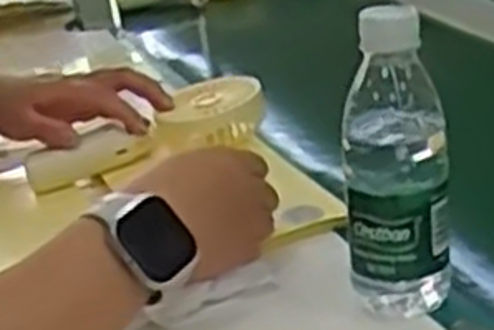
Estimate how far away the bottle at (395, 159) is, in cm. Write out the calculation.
Edge pixels: (393, 3), (397, 313)
Real span ~ 17.9 cm
Span in the image = sqrt((397 - 393)**2 + (313 - 3)**2) = 310 px
Focal length ~ 1140 px
Distance from the camera = focal length * real span / span in the image = 1140 * 17.9 / 310 = 65.8 cm
